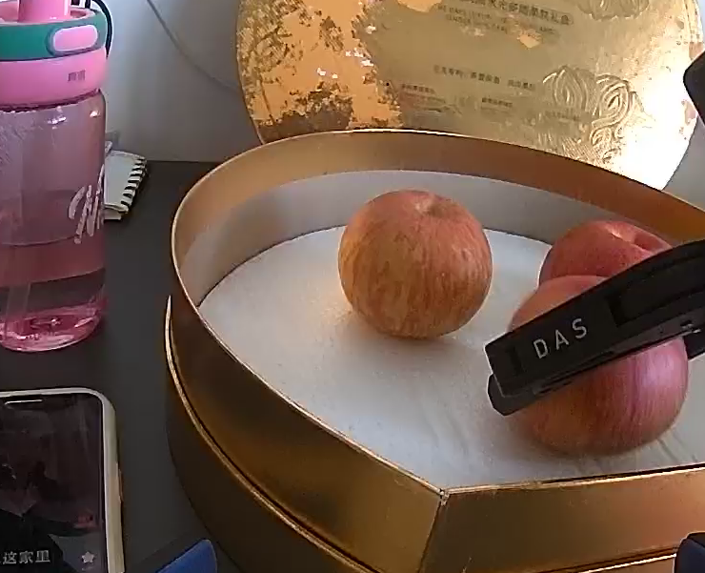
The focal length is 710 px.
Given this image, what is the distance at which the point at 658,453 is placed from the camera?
1.018ft

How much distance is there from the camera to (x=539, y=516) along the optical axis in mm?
187

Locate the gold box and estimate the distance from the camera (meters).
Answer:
(540, 520), 0.189 meters

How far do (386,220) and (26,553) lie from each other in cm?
21.9

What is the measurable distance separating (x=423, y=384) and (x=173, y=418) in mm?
121

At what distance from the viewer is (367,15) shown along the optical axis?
0.478 metres

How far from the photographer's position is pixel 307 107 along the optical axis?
0.487 metres

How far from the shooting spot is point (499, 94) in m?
0.498

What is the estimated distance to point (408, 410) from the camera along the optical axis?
12.41 inches

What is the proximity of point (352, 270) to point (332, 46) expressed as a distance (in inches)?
8.27

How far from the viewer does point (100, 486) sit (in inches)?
9.97

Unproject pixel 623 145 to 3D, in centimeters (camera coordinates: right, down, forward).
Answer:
(20.7, -11.4, 51.4)

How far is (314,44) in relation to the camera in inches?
18.85

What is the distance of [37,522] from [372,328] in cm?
19.8

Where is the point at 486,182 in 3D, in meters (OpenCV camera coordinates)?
(0.093, -0.074, 0.490)

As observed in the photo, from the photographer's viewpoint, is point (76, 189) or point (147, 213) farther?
point (147, 213)

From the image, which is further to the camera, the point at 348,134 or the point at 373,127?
the point at 373,127
